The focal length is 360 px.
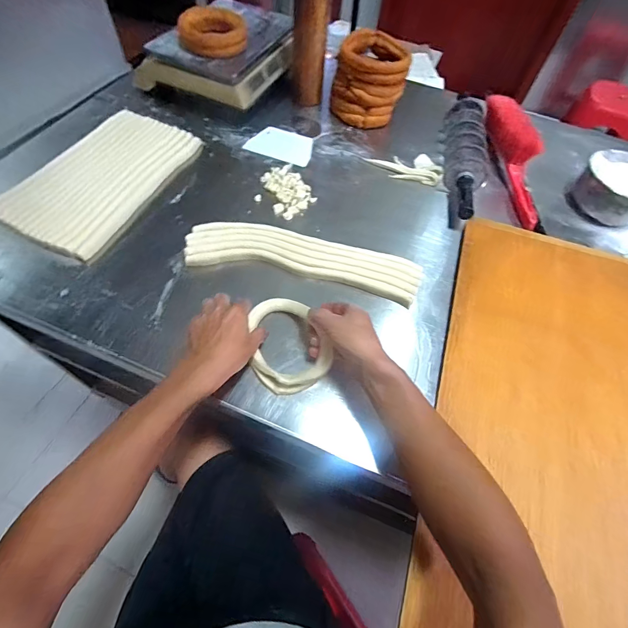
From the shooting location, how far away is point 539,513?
0.455m

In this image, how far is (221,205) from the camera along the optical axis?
72.2cm

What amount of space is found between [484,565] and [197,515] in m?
0.469

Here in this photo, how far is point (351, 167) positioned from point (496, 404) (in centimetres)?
57.6

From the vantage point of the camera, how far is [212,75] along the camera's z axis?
31.36 inches

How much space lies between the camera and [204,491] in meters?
0.618

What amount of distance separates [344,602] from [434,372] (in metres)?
0.384

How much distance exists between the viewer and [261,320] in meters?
0.571

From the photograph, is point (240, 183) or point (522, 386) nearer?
point (522, 386)

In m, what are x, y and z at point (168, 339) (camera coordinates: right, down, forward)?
(-0.226, 0.040, 0.553)

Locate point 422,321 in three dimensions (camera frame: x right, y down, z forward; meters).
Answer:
(0.185, 0.013, 0.605)

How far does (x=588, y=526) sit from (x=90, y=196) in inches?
38.08

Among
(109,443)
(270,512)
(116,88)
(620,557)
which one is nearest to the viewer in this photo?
(109,443)

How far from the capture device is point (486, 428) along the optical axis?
50.5cm

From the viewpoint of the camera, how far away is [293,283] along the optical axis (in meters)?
0.627

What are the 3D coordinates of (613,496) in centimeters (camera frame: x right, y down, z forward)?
(39.6, 24.2, 47.0)

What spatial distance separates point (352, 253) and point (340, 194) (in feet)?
0.527

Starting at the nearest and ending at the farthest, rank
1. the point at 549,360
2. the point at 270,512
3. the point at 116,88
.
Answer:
the point at 549,360 → the point at 270,512 → the point at 116,88

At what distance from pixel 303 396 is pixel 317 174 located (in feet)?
1.660

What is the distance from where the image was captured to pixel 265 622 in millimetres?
500

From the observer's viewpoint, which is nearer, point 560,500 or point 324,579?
point 560,500

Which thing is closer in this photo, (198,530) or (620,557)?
(620,557)

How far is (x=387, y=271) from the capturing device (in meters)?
0.644
